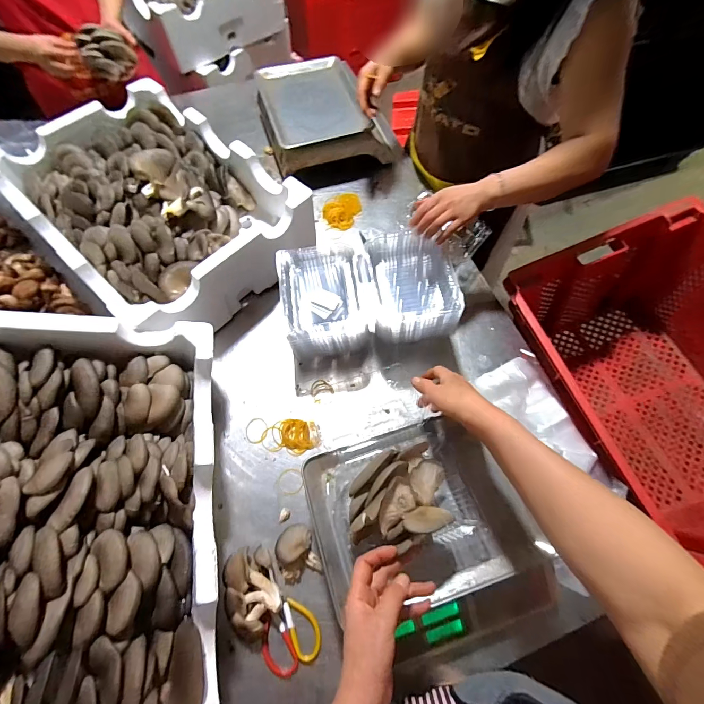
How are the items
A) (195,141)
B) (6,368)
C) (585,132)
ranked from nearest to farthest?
(6,368) < (585,132) < (195,141)

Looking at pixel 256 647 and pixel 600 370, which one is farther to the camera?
pixel 600 370

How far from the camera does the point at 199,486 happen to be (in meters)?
0.546

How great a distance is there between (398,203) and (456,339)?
1.260ft

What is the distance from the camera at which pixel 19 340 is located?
0.529 meters

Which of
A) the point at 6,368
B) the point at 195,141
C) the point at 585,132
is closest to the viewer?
the point at 6,368

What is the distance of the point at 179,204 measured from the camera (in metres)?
0.720

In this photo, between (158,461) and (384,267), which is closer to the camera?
(158,461)

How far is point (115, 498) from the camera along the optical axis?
501 millimetres

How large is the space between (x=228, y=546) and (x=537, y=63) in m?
0.973

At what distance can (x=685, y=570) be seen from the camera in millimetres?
296

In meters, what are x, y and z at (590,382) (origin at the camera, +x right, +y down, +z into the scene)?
(0.597, 0.077, 0.928)

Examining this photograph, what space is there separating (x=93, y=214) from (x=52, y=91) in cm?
56.9

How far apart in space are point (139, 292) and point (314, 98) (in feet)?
2.138

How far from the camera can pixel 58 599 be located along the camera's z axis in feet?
1.409

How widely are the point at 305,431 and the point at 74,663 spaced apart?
408 millimetres

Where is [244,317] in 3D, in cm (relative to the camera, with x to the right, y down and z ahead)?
(-22.9, -7.3, 78.9)

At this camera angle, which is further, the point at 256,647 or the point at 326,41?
the point at 326,41

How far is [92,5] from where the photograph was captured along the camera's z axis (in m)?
0.905

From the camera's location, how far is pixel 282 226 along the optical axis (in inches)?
28.82

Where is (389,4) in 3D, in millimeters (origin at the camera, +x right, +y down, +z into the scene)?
(185, -1692, 1802)

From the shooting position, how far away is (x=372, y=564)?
0.445 m

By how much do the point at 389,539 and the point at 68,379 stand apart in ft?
1.683
